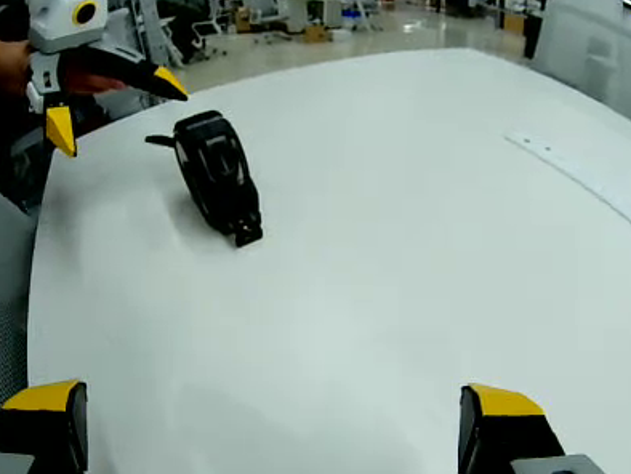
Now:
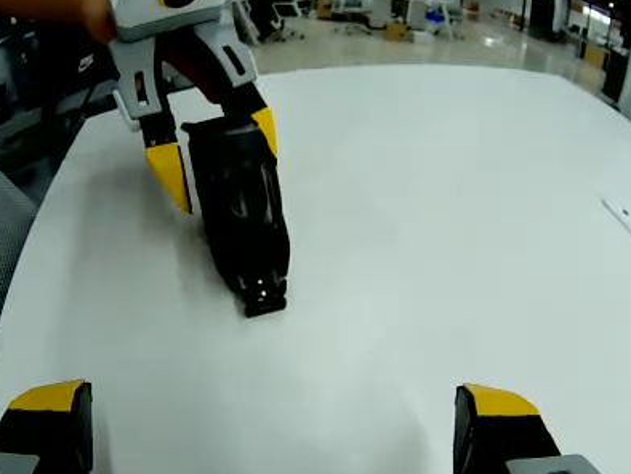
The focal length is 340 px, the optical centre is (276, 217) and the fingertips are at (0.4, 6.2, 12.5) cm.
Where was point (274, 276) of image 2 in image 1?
[251, 216]
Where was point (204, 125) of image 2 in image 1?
[185, 121]
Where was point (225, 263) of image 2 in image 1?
[214, 216]
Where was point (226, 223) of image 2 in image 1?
[209, 186]
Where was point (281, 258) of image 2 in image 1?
[254, 203]
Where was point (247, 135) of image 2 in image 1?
[215, 122]
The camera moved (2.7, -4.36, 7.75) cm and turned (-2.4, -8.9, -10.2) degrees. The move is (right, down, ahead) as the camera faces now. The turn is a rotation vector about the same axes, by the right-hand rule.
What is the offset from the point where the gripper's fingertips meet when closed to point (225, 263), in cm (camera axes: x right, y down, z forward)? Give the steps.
In image 1: (214, 216)
Lens distortion: small
Without the rotation = (214, 216) rotated by (2.4, 8.9, 10.2) degrees = (270, 196)
Disparity in y = 196 - 263 = -67 px
Pixels from centre = 196 - 217 = -21 px
Depth = (focal length × move down - pixels from centre × move ahead) / disparity = (340 × (-4.36) - (-21) × 7.75) / (-67) = (-1482.4 - (-162.75)) / (-67) = -1319.65 / (-67) = 19.7 cm
Right of the camera = (x - centre x) × depth / focal length = (225 - 276) × 19.7 / 340 = -3.0 cm
Down from the camera = (y - centre y) × depth / focal length = (263 - 217) × 19.7 / 340 = 2.7 cm
From the fingertips = (right, down, depth) - fingertips = (-3.0, 2.7, 19.7) - (0.4, 6.2, 12.5) = (-3.4, -3.5, 7.2) cm
If I closed now, would that point be between the fingertips? no
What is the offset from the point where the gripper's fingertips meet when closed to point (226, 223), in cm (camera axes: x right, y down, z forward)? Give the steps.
In image 1: (209, 186)
Lens distortion: small
Without the rotation = (209, 186) rotated by (2.4, 8.9, 10.2) degrees = (270, 166)
Disparity in y = 166 - 223 = -57 px
Pixels from centre = 166 - 217 = -51 px
Depth = (focal length × move down - pixels from centre × move ahead) / disparity = (340 × (-4.36) - (-51) × 7.75) / (-57) = (-1482.4 - (-395.25)) / (-57) = -1087.15 / (-57) = 19.1 cm
Right of the camera = (x - centre x) × depth / focal length = (226 - 276) × 19.1 / 340 = -2.8 cm
Down from the camera = (y - centre y) × depth / focal length = (223 - 217) × 19.1 / 340 = 0.3 cm
From the fingertips = (right, down, depth) - fingertips = (-2.8, 0.3, 19.1) - (0.4, 6.2, 12.5) = (-3.2, -5.9, 6.6) cm
If I closed now, would that point be between the fingertips? no
